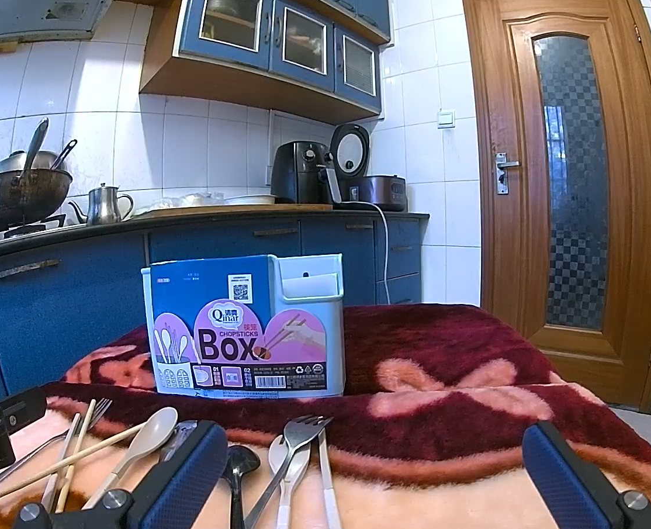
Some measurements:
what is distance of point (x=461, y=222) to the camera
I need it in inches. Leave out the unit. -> 59.3
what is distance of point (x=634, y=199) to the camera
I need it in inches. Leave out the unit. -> 38.7
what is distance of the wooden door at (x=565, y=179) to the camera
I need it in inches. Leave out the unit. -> 46.0
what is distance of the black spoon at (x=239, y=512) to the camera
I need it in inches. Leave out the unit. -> 5.5
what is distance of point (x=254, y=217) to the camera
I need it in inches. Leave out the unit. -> 36.3
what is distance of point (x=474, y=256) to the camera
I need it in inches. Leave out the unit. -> 58.1
